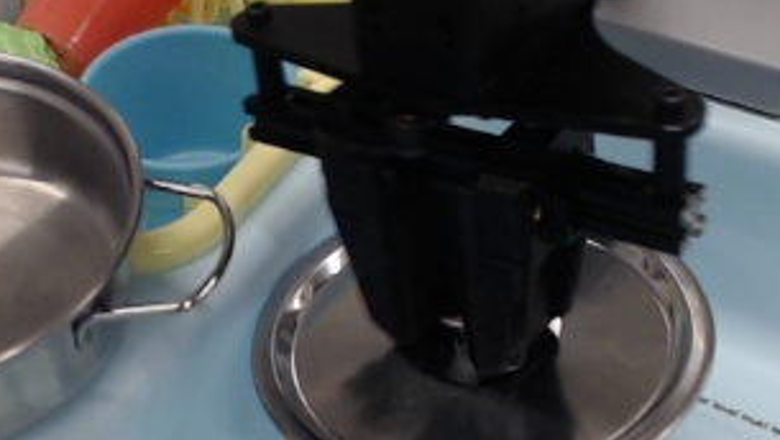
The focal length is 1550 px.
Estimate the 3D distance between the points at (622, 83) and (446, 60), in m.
0.032
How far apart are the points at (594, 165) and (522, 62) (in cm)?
2.3
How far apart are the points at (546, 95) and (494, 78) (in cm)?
1.0
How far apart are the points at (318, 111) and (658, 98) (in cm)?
7.6
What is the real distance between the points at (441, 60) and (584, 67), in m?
0.027
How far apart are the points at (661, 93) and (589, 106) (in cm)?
1.3
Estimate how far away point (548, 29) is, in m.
0.294
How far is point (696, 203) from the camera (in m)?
0.282
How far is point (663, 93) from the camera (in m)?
0.274
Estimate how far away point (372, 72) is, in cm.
29.3
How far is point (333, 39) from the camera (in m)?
0.306
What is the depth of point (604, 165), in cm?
29.1
